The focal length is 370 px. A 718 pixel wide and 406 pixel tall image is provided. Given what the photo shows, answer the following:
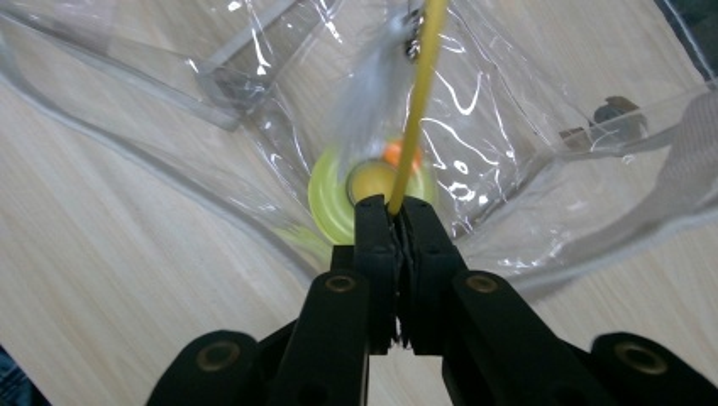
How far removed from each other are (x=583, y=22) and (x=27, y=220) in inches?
18.97

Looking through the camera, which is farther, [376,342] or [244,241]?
[244,241]

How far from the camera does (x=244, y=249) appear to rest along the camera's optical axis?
11.81 inches

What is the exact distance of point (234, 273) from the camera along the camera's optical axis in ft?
0.986

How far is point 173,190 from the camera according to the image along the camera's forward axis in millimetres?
296

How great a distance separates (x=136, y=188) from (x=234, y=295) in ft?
0.383

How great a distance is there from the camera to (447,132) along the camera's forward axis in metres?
0.303

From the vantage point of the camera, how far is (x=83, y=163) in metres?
0.292

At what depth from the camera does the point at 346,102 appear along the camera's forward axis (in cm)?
29.8

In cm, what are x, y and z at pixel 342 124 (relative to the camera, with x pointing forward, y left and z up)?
(29.9, 1.3, 6.4)

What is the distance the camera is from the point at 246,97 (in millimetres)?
293

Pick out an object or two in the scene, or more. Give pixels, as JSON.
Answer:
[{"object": "thin yellow rod", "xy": [419, 102]}, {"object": "disc", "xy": [327, 203]}]

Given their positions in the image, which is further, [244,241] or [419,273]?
[244,241]

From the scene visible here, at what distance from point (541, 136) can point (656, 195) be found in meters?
0.113

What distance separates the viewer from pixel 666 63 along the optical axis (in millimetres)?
309

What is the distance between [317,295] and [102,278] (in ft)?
1.003

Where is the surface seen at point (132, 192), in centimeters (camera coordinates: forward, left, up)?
(29.4, 18.1, 0.9)

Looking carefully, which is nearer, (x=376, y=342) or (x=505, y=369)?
(x=505, y=369)
